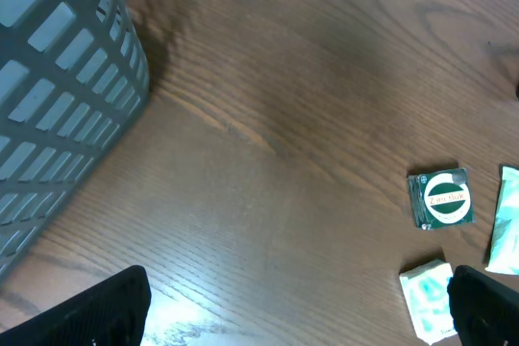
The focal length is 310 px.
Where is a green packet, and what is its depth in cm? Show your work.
Location: (440, 196)
Opposite edges: (411, 204), (470, 194)
Size in the image = sqrt((470 - 411)**2 + (204 - 194)**2) = 60 px
Actual size ~ 6.5 cm
Depth = focal length * actual size / size in the image = 310 * 6.5 / 60 = 33.6 cm
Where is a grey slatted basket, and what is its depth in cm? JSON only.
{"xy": [68, 66], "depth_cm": 18.2}
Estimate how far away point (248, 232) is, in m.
0.333
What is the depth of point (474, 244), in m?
0.374
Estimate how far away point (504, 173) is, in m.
0.387
